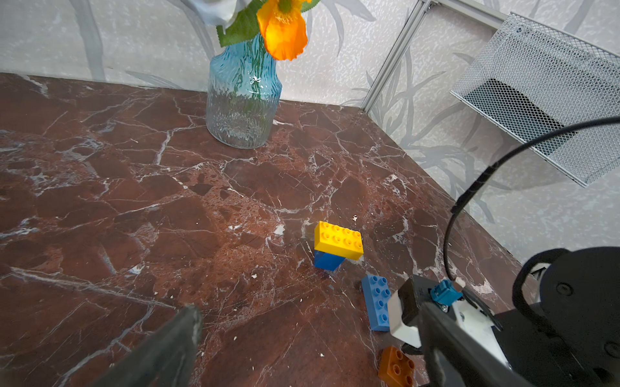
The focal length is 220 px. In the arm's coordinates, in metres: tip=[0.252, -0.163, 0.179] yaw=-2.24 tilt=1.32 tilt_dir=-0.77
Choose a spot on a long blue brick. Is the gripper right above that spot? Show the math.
Long blue brick: at (377, 301)
Going straight down, the gripper lands at: (240, 385)
Offset right in the picture ~ 0.159 m
Offset up in the picture ~ 0.086 m
Picture right, in the arm's axes = (cos(yaw), sin(yaw)) = (cos(-2.24), sin(-2.24)) = (-0.620, -0.784)
Picture up, in the arm's axes = (-sin(yaw), cos(yaw)) = (0.784, -0.620)
Move = offset right * picture right + offset up * picture up = 0.159 * (-0.620, -0.784) + 0.086 * (0.784, -0.620) = (-0.031, -0.178) m
New position = tip + move = (0.252, -0.163) + (-0.031, -0.178) = (0.221, -0.341) m
Distance to move = sqrt((-0.031)**2 + (-0.178)**2) = 0.181 m
Lined up (within 0.02 m)? 0.181 >= 0.02, so no
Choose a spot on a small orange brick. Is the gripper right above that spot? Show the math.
Small orange brick: at (396, 370)
Going straight down, the gripper lands at: (240, 385)
Offset right in the picture ~ 0.170 m
Offset up in the picture ~ 0.019 m
Picture right, in the arm's axes = (cos(yaw), sin(yaw)) = (cos(-2.24), sin(-2.24)) = (-0.620, -0.784)
Picture up, in the arm's axes = (-sin(yaw), cos(yaw)) = (0.784, -0.620)
Move = offset right * picture right + offset up * picture up = 0.170 * (-0.620, -0.784) + 0.019 * (0.784, -0.620) = (-0.091, -0.145) m
New position = tip + move = (0.252, -0.163) + (-0.091, -0.145) = (0.161, -0.308) m
Distance to move = sqrt((-0.091)**2 + (-0.145)**2) = 0.171 m
Lined up (within 0.02 m)? 0.171 >= 0.02, so no
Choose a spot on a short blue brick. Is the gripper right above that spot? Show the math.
Short blue brick: at (328, 260)
Going straight down, the gripper lands at: (240, 385)
Offset right in the picture ~ 0.088 m
Offset up in the picture ~ 0.127 m
Picture right, in the arm's axes = (cos(yaw), sin(yaw)) = (cos(-2.24), sin(-2.24)) = (-0.620, -0.784)
Picture up, in the arm's axes = (-sin(yaw), cos(yaw)) = (0.784, -0.620)
Move = offset right * picture right + offset up * picture up = 0.088 * (-0.620, -0.784) + 0.127 * (0.784, -0.620) = (0.045, -0.148) m
New position = tip + move = (0.252, -0.163) + (0.045, -0.148) = (0.297, -0.311) m
Distance to move = sqrt(0.045**2 + (-0.148)**2) = 0.155 m
Lined up (within 0.02 m)? 0.155 >= 0.02, so no
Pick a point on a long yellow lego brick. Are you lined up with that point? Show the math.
Long yellow lego brick: at (338, 239)
Going straight down, the gripper lands at: (240, 385)
Offset right in the picture ~ 0.087 m
Offset up in the picture ~ 0.135 m
Picture right, in the arm's axes = (cos(yaw), sin(yaw)) = (cos(-2.24), sin(-2.24)) = (-0.620, -0.784)
Picture up, in the arm's axes = (-sin(yaw), cos(yaw)) = (0.784, -0.620)
Move = offset right * picture right + offset up * picture up = 0.087 * (-0.620, -0.784) + 0.135 * (0.784, -0.620) = (0.052, -0.152) m
New position = tip + move = (0.252, -0.163) + (0.052, -0.152) = (0.304, -0.315) m
Distance to move = sqrt(0.052**2 + (-0.152)**2) = 0.161 m
Lined up (within 0.02 m)? 0.161 >= 0.02, so no
